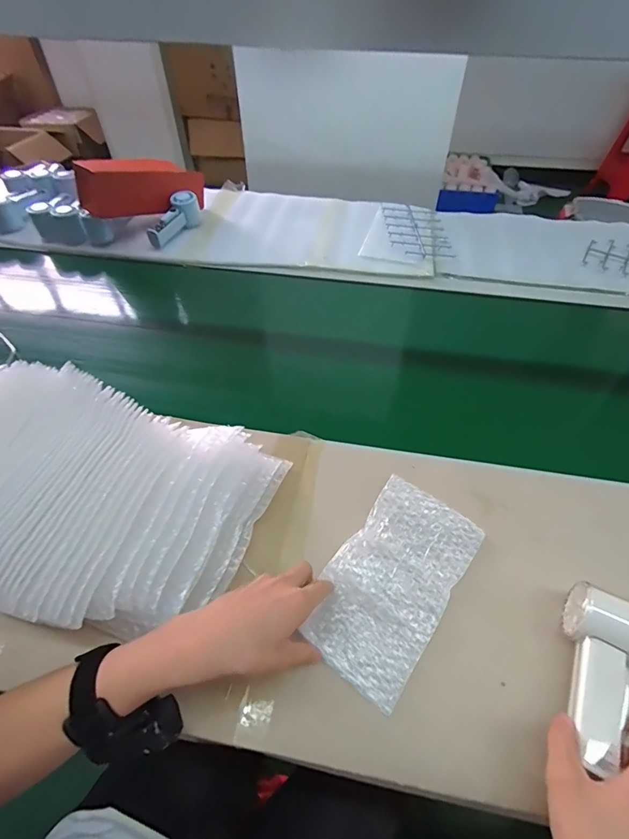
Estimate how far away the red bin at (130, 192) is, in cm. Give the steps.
Endpoints: (77, 189), (203, 189)
Actual size ≈ 28.6 cm
Size in pixels = 203 - 77 = 126 px
Focal length ≈ 410 px
Distance = focal length · actual size / size in pixels = 410 · 28.6 / 126 = 93.1 cm
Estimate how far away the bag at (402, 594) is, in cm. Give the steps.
Endpoints: (436, 499), (341, 677)
Actual size ≈ 21.6 cm
Size in pixels = √((436 - 341)² + (677 - 499)²) = 202 px
Distance = focal length · actual size / size in pixels = 410 · 21.6 / 202 = 43.8 cm
